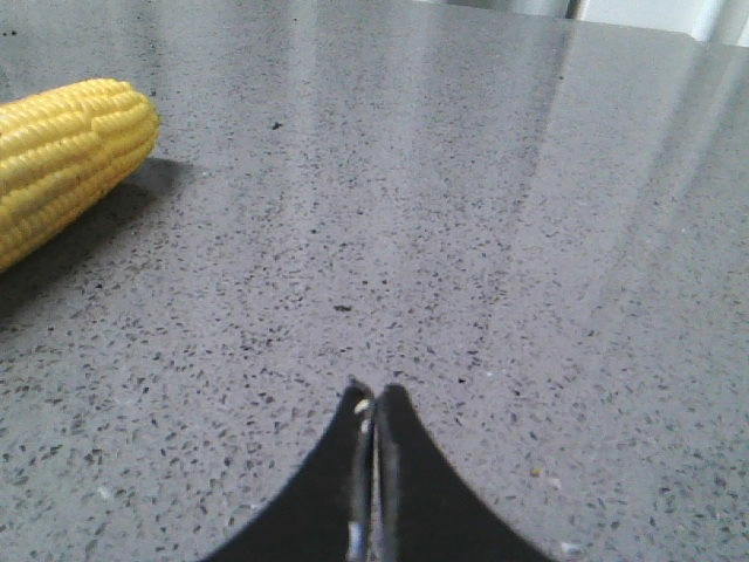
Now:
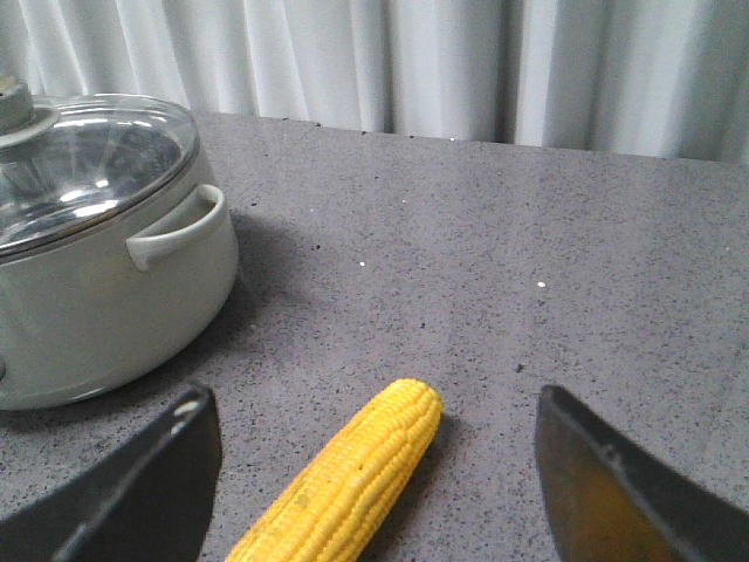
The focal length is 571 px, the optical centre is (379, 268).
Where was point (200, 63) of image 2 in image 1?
out of view
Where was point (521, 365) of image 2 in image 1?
[278, 124]
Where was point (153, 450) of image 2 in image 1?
on the gripper
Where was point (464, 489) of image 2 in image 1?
[189, 220]
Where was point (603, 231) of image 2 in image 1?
[377, 39]
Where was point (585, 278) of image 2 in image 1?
[358, 67]
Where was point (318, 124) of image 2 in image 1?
out of view
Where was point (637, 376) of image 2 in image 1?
[410, 132]
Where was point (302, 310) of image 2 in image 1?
out of view
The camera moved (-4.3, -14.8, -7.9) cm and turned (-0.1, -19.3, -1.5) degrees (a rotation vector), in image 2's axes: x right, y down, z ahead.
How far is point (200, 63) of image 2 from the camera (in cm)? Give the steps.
In image 1: out of view, so can't triangulate
Estimated depth ≈ 77.9 cm
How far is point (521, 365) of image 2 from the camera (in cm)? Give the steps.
In image 1: (278, 124)
Lens distortion: small
With the camera's turn undone = (278, 124) rotated by (0.1, 19.3, 1.5) degrees = (476, 123)
Shift in y = 123 − 365 = -242 px
Pixels from centre = 123 − 268 = -145 px
Depth = (focal length × move down − pixels from centre × move ahead) / shift = (571 × (-14.8) − (-145) × (-7.9)) / (-242) = (-8450.8 − 1145.5) / (-242) = -9596.3 / (-242) = 39.7 cm
